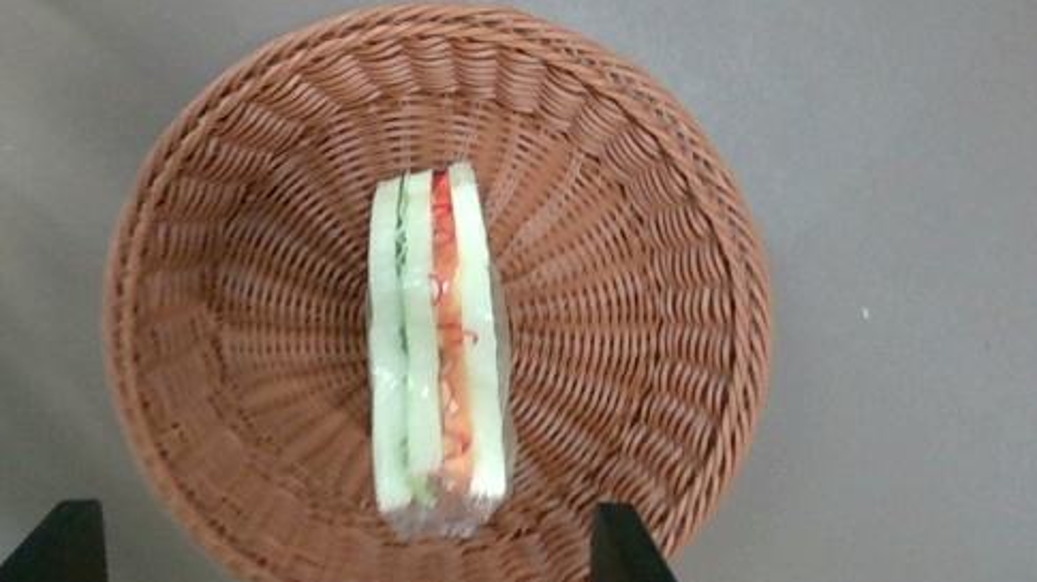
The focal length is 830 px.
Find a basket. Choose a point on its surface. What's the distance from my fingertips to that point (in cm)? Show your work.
Where the fingertips would meet: pixel (354, 514), depth ≈ 16.3 cm
Basket: pixel (627, 253), depth ≈ 39.4 cm
Ahead = object depth − fingertip depth = 39.4 − 16.3 = 23.1 cm
Right of the fingertips ≈ 11.3 cm
Down from the fingertips ≈ -5.0 cm
Distance = √(ahead² + right² + down²) = √(23.1² + 11.3² + (-5.0)²) = 26.2 cm
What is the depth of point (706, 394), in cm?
37.6
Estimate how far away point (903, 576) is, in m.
0.428
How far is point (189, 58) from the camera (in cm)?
40.2
